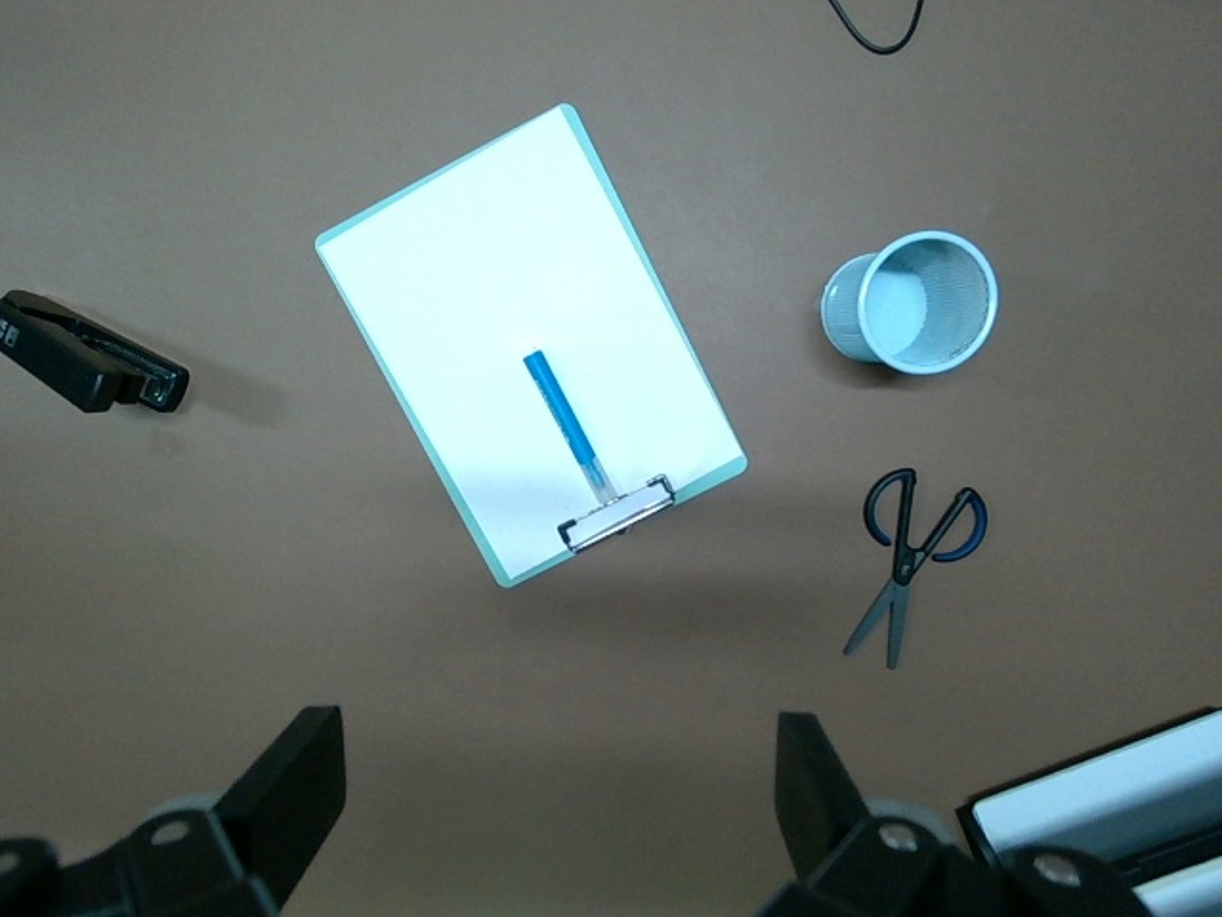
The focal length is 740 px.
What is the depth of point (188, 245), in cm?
56.3
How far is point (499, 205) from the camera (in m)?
0.56
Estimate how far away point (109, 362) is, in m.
0.51
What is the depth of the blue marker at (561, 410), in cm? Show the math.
Real size ≈ 13.0 cm
Edges: (531, 353), (610, 502)
Size in pixels = √((610 − 531)² + (502 − 353)²) = 169 px
Depth = focal length × real size ÷ size in pixels = 740 × 13.0 ÷ 169 = 56.9 cm
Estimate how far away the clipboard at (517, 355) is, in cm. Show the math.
Real size ≈ 22.1 cm
Edges: (405, 412), (660, 284)
Size in pixels = √((660 − 405)² + (412 − 284)²) = 285 px
Depth = focal length × real size ÷ size in pixels = 740 × 22.1 ÷ 285 = 57.4 cm
